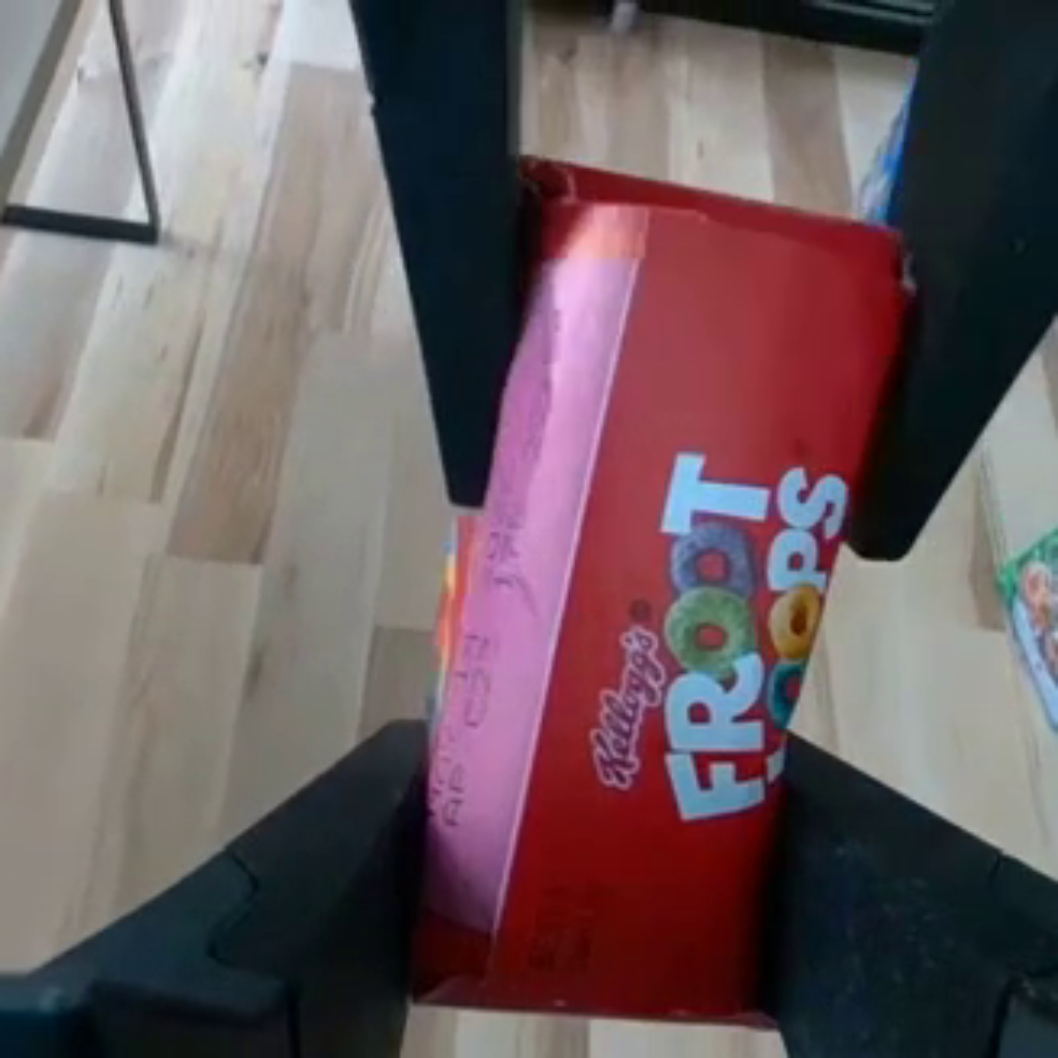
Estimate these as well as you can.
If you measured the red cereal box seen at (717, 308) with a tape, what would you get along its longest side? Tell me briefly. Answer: 0.067 m, roughly.
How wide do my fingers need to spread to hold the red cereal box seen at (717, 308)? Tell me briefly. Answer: It's about 0.030 m across.
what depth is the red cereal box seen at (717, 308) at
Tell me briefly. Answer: Looks like 0.082 m.
